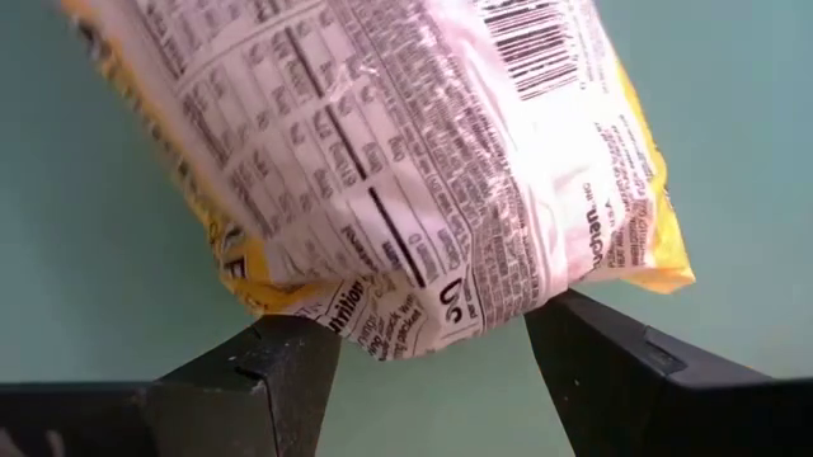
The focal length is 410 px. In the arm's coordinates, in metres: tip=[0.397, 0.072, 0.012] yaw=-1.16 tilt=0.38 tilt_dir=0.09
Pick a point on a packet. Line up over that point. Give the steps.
Packet: at (413, 159)
Spot straight below the gripper: (444, 299)
Gap right in the picture ≈ -0.015 m
Gap up in the picture ≈ 0.029 m
Picture right, in the arm's axes = (cos(yaw), sin(yaw)) = (cos(-1.16), sin(-1.16)) = (0.399, -0.917)
Picture up, in the arm's axes = (-sin(yaw), cos(yaw)) = (0.917, 0.399)
Move = gap right × picture right + gap up × picture up = -0.015 × (0.399, -0.917) + 0.029 × (0.917, 0.399) = (0.021, 0.025) m
New position = tip + move = (0.397, 0.072) + (0.021, 0.025) = (0.418, 0.097) m
Distance to move = √(0.021² + 0.025²) = 0.033 m
Already lined up (within 0.02 m)? 0.033 ≥ 0.02, so no
